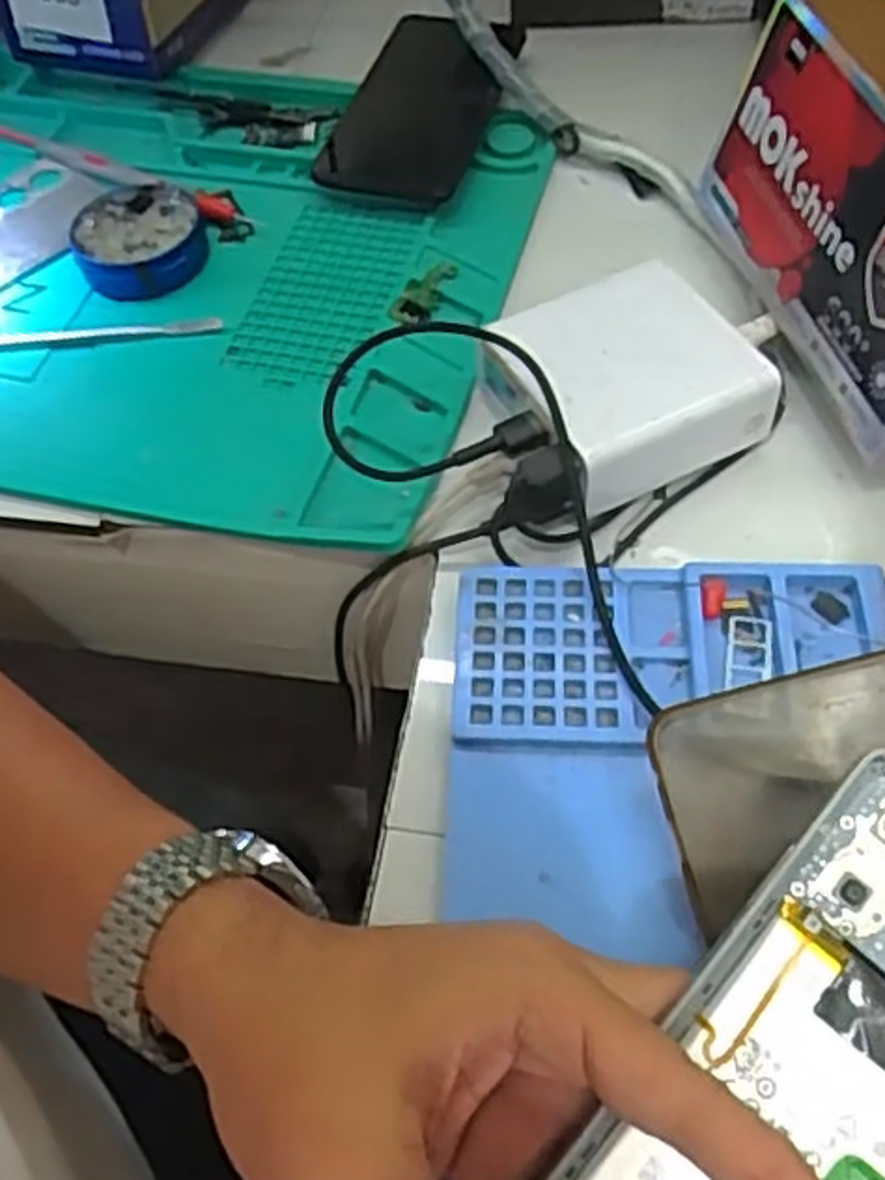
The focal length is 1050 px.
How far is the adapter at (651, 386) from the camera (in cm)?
42.3
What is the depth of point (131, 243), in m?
0.50
